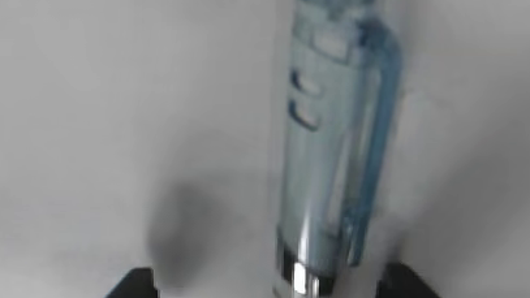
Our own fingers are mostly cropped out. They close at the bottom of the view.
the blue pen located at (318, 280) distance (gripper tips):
0.015 metres
